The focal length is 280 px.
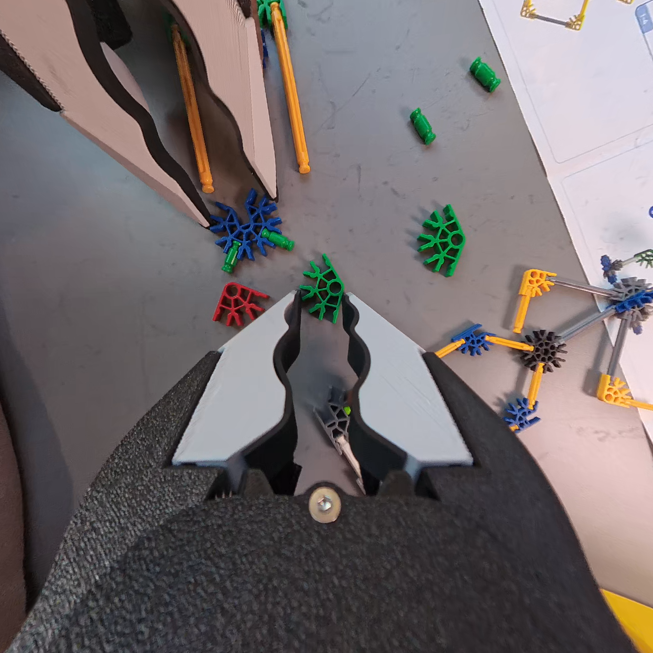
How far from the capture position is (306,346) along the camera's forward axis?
0.157m

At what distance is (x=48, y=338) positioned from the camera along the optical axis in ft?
0.518

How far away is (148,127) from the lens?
0.383 ft

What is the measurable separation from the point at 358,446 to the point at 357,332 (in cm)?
4.3

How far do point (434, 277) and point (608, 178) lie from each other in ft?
0.346

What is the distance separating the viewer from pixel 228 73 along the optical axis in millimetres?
104

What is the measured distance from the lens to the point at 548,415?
0.157 meters

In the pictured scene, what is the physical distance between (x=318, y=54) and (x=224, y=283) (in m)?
0.134

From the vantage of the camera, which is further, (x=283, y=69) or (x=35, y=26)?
(x=283, y=69)

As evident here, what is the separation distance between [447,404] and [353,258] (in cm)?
10.0

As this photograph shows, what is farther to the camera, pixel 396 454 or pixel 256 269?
pixel 256 269

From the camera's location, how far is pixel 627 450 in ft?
0.513

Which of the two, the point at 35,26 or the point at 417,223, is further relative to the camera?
the point at 417,223

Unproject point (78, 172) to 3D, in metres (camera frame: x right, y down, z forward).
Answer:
(-0.138, -0.086, 0.154)

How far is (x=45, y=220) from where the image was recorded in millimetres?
155

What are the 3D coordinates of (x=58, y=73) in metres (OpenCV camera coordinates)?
(-0.092, -0.087, 0.095)

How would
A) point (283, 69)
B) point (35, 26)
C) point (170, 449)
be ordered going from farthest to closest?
point (283, 69)
point (35, 26)
point (170, 449)

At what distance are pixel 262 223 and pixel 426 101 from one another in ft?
0.362

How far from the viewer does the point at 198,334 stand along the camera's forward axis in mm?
157

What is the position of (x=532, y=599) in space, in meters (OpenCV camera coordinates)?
(0.030, 0.040, 0.042)

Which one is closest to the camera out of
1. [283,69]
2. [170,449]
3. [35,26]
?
[170,449]

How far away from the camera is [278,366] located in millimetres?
90
